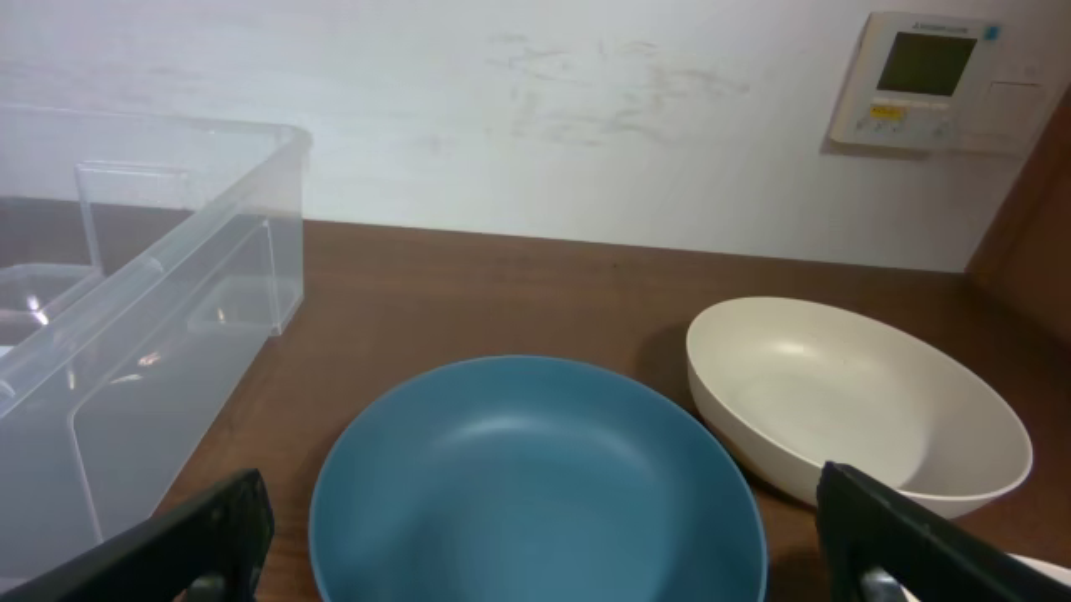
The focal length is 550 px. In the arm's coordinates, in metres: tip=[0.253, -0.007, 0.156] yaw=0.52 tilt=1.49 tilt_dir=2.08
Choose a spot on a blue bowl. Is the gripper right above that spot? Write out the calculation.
Blue bowl: pixel (536, 485)
Going straight down, the gripper lands: below the image
Offset right in the image ~ 0.017 m
Offset up in the image ~ 0.150 m
Image right, in the arm's axes = (cos(yaw), sin(yaw)) = (cos(0.52), sin(0.52)) = (0.868, 0.497)
Image up, in the arm's axes = (-sin(yaw), cos(yaw)) = (-0.497, 0.868)
Move = offset right * image right + offset up * image up = 0.017 * (0.868, 0.497) + 0.150 * (-0.497, 0.868) = (-0.060, 0.139) m
Target = tip + move = (0.253, -0.007) + (-0.060, 0.139) = (0.193, 0.132) m
Length of the move = sqrt((-0.060)**2 + 0.139**2) = 0.151 m
Lined up (within 0.02 m)? 0.151 >= 0.02, so no
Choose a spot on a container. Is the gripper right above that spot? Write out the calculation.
Container: pixel (151, 286)
Going straight down, the gripper lands: below the image
Offset right in the image ~ -0.163 m
Offset up in the image ~ 0.140 m
Image right, in the arm's axes = (cos(yaw), sin(yaw)) = (cos(0.52), sin(0.52)) = (0.868, 0.497)
Image up, in the arm's axes = (-sin(yaw), cos(yaw)) = (-0.497, 0.868)
Move = offset right * image right + offset up * image up = -0.163 * (0.868, 0.497) + 0.140 * (-0.497, 0.868) = (-0.211, 0.041) m
Target = tip + move = (0.253, -0.007) + (-0.211, 0.041) = (0.042, 0.034) m
Length of the move = sqrt((-0.211)**2 + 0.041**2) = 0.215 m
Lined up (within 0.02 m)? 0.215 >= 0.02, so no
